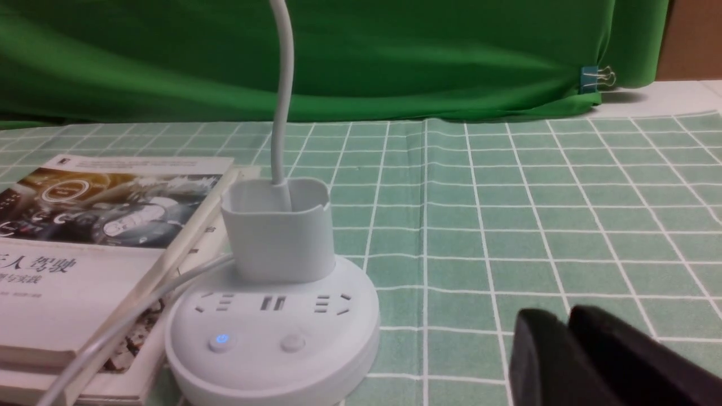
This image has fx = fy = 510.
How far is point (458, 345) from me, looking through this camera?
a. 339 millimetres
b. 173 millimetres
a
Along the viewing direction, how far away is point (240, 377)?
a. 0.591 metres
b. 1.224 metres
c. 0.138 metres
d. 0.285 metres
d
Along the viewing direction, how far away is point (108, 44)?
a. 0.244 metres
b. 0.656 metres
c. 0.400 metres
b
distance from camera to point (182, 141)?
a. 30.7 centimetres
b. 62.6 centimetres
b
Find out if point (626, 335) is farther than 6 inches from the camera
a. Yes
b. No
b
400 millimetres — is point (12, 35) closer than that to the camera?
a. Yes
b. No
b
